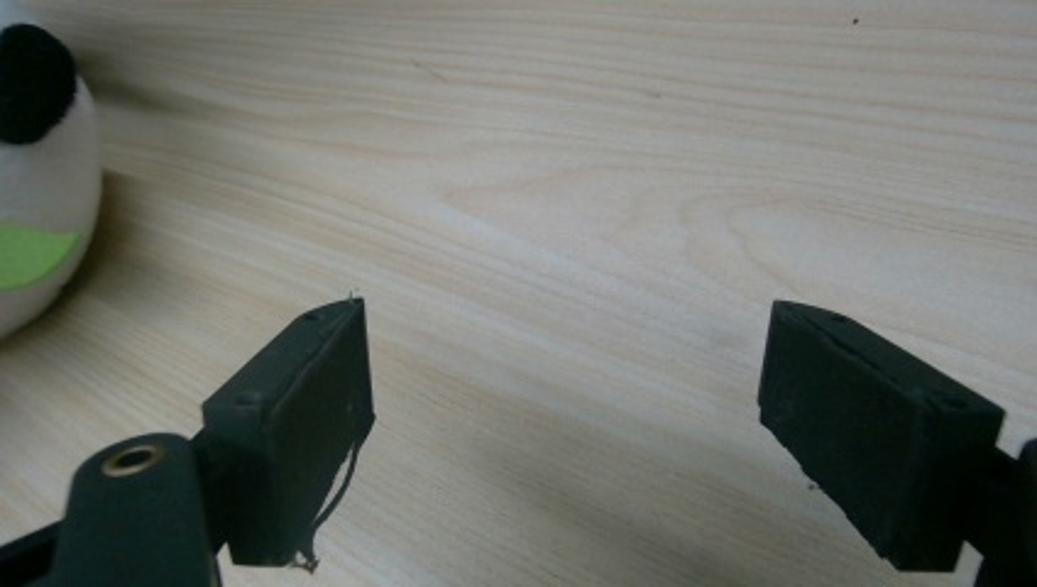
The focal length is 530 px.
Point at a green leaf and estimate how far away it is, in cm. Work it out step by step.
Pixel: (33, 250)
Endpoints: (40, 231), (40, 280)
Size in the image = 280 - 231 = 49 px
Real size ≈ 1.6 cm
Distance from the camera = focal length · real size / size in the image = 530 · 1.6 / 49 = 17.3 cm
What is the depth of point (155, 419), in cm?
16.0
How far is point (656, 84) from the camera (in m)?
0.179
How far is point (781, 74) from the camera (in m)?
0.168
